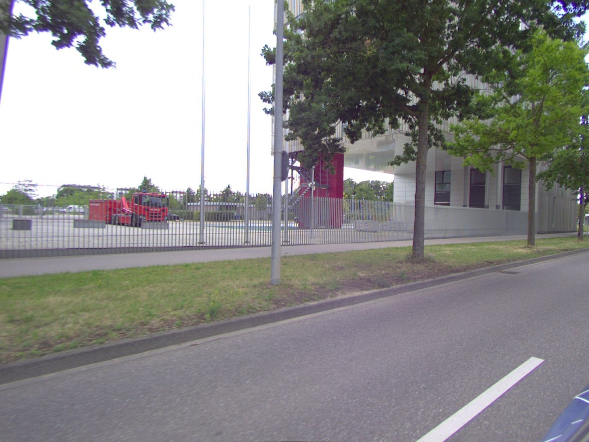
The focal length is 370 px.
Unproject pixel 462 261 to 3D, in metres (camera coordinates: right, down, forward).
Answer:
(4.98, 1.16, 10.86)

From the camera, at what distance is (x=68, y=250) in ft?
35.4

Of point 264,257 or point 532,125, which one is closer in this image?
point 264,257

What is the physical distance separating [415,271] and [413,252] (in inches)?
54.7

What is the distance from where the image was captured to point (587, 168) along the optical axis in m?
22.9

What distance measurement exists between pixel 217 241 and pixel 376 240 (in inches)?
355

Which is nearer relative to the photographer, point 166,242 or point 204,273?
point 204,273

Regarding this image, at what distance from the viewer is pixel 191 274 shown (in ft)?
27.0

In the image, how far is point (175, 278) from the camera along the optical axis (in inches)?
306

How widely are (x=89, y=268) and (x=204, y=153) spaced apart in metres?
6.99

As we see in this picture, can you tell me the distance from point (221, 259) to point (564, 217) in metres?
47.4

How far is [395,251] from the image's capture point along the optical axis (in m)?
14.6

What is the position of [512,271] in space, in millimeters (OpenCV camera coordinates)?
(6258, 1397, 10526)

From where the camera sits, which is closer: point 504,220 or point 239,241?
point 239,241

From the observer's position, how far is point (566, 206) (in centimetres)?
4428

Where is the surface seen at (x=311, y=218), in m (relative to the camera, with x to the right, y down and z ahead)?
(0.82, -0.10, 17.06)

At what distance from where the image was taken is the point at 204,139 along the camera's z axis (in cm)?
1470

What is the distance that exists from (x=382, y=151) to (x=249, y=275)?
92.9 feet

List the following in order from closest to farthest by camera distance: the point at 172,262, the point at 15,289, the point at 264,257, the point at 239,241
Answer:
the point at 15,289, the point at 172,262, the point at 264,257, the point at 239,241

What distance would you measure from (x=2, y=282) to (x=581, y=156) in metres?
28.6

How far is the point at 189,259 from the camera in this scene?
10836 mm

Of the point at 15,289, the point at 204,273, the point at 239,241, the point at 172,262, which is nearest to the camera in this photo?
the point at 15,289

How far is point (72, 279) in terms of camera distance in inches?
295
